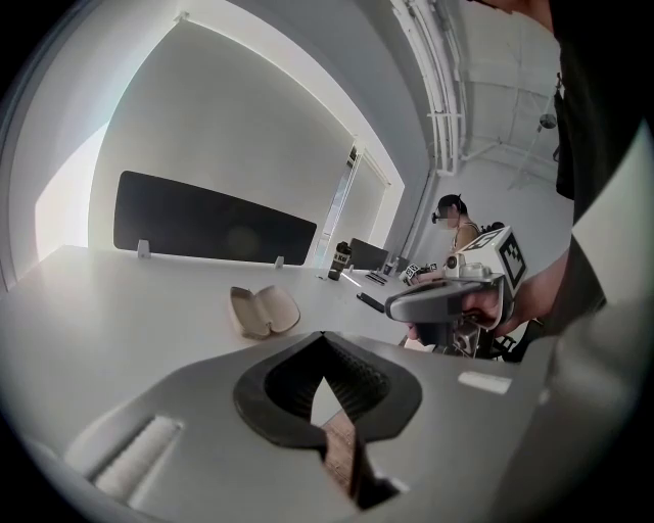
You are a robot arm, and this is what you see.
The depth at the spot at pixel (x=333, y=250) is 137.5 cm.
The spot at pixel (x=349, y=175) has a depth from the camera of 119.7 cm.
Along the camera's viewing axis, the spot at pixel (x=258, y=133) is 57.6 cm out.
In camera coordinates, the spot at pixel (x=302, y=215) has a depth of 96.9 cm.
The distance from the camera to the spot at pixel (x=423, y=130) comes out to 169.2 cm.
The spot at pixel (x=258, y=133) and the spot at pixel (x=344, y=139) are 66.9 cm apart.
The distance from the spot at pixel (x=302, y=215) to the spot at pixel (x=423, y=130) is 244.4 cm.
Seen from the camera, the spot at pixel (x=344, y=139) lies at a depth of 96.6 cm.
